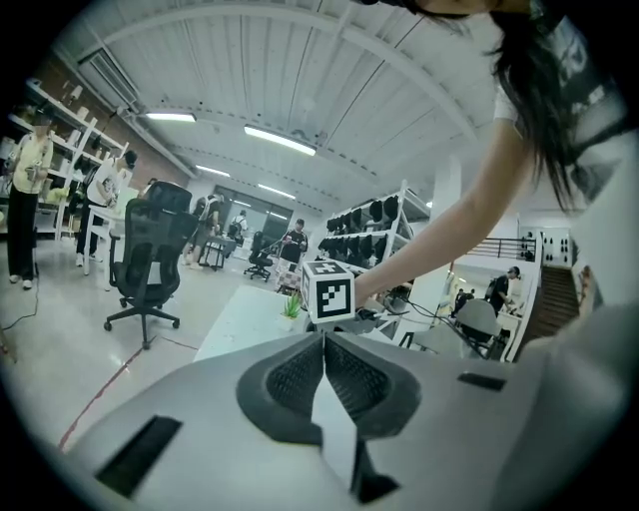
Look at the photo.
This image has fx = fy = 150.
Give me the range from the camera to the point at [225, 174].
3.95 meters.
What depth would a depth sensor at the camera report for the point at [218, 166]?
3.98 meters.
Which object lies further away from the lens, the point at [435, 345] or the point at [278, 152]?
The point at [278, 152].
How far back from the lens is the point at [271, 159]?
3.23 meters.
